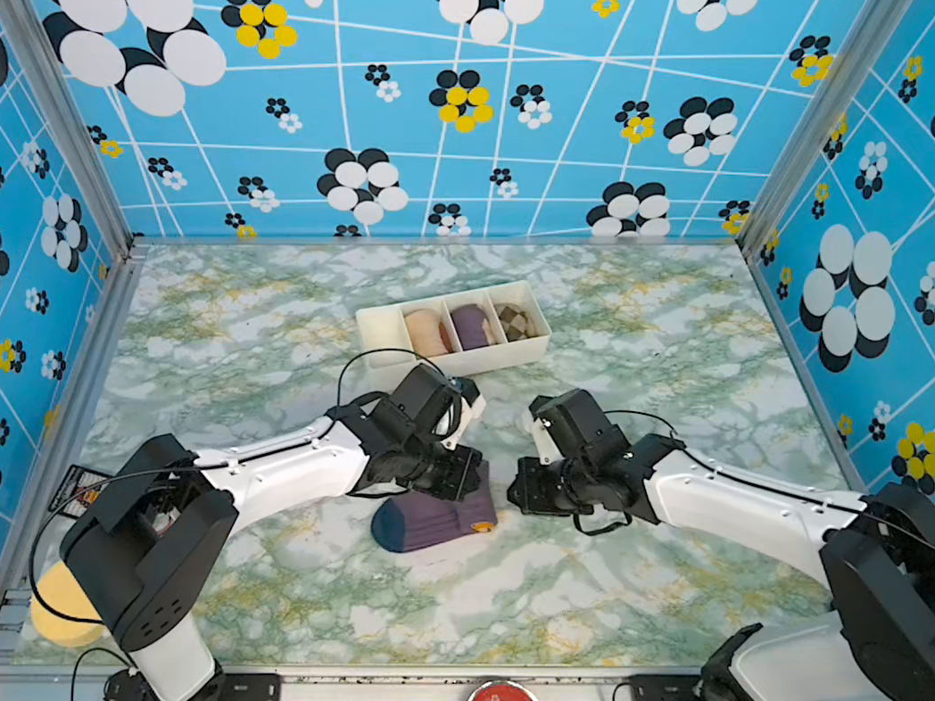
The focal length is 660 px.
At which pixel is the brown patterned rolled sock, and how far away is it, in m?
(513, 318), 1.048 m
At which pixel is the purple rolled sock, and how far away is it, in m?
(468, 319), 1.050 m
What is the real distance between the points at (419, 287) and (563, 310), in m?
0.251
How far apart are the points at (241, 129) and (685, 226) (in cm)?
83.5
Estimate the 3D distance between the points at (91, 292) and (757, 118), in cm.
116.5
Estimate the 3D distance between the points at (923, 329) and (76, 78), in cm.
125.8
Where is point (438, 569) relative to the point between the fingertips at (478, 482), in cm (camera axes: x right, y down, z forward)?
-5.3, 11.1, -0.4
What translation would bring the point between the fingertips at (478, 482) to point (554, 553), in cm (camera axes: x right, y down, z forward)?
10.1, 9.6, 1.0
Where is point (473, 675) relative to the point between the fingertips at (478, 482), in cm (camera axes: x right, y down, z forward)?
-1.5, 21.5, -6.3
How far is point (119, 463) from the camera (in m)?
0.951
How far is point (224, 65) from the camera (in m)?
0.991
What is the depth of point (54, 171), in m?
1.050
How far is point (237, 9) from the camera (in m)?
0.933
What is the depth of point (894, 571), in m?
0.441
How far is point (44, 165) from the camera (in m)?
1.016
